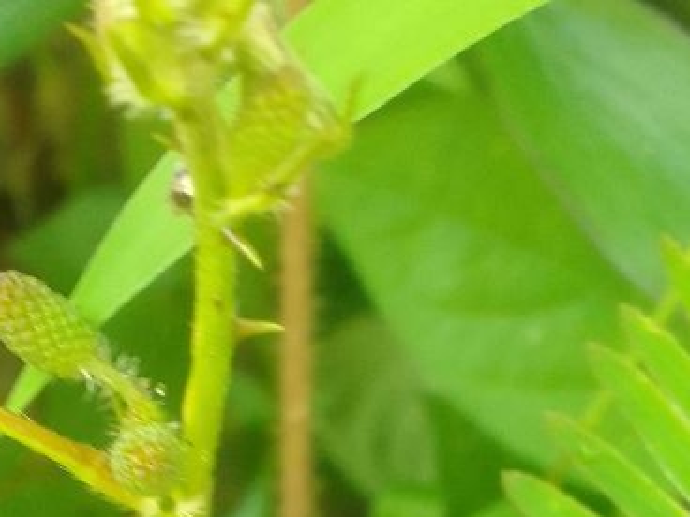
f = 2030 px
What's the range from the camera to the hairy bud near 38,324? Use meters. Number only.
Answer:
0.107
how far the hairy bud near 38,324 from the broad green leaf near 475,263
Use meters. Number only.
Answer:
0.076
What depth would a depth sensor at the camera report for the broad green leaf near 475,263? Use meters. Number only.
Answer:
0.173
